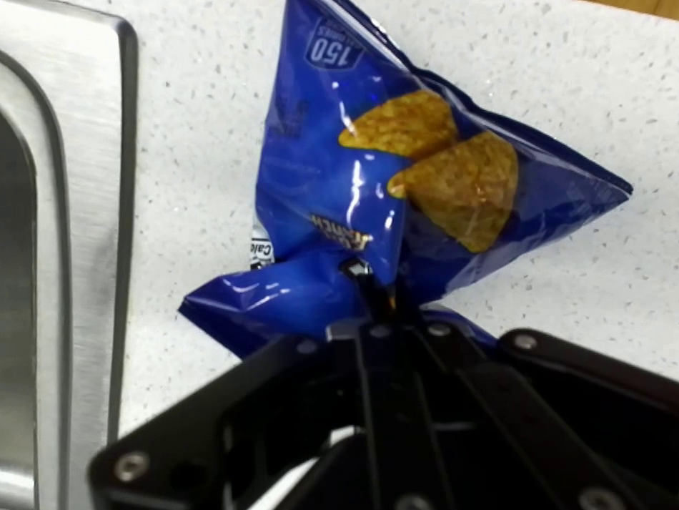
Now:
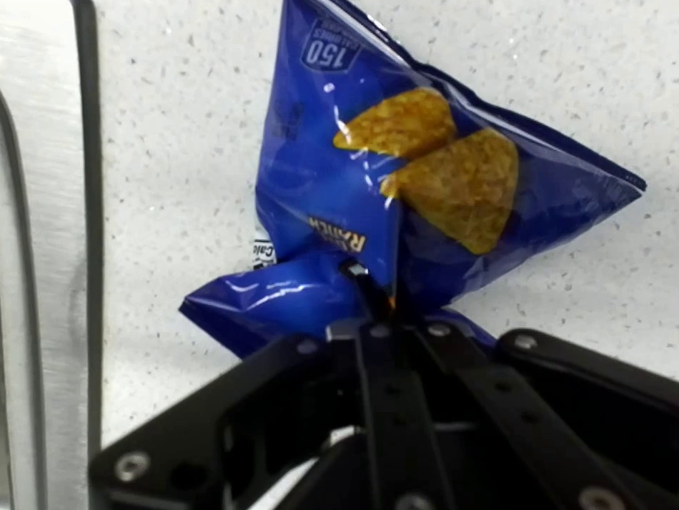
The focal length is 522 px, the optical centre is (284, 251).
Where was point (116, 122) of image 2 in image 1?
[149, 135]
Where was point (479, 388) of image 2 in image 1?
on the gripper
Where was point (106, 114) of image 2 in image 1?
[142, 127]
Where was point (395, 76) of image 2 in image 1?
moved
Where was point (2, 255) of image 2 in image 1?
[42, 244]
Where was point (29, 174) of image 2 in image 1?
[72, 176]
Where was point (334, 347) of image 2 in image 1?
on the gripper
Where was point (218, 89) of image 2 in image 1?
[239, 111]
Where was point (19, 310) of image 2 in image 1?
[54, 293]
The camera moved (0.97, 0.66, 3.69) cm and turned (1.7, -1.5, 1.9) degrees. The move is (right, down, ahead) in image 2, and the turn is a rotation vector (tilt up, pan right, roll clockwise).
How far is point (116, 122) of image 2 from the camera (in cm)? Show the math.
In image 1: (149, 135)
Lens distortion: small
Without the rotation = (149, 135) rotated by (-1.7, 1.5, -1.9) degrees = (161, 156)
Disparity in x = 161 - 116 = 45 px
Pixels from centre = 161 - 284 = -123 px
Depth = (focal length × move right - pixels from centre × move ahead) / disparity = (522 × 0.97 - (-123) × 3.69) / 45 = (506.34 - (-453.87)) / 45 = 960.21 / 45 = 21.3 cm
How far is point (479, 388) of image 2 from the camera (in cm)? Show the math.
In image 1: it moves with the camera, so can't triangulate
Depth ≈ 9.6 cm
